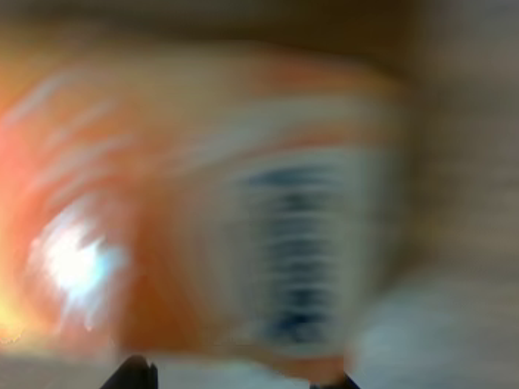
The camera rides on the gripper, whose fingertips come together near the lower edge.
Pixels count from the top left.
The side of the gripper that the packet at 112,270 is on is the left.
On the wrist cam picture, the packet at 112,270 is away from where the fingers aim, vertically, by 2 centimetres up.
